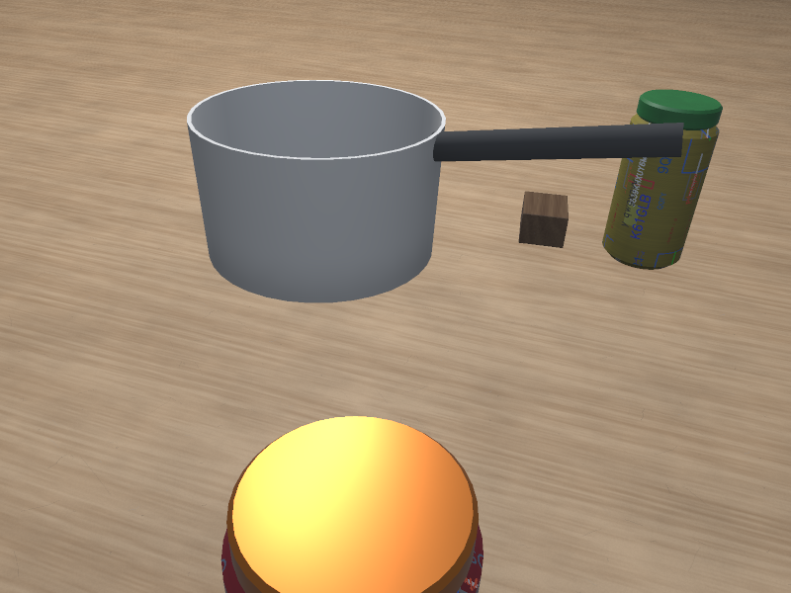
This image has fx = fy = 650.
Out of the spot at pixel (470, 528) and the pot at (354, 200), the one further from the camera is the pot at (354, 200).
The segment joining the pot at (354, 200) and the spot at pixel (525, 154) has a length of 12 cm.
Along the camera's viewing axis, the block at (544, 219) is 57 cm out.
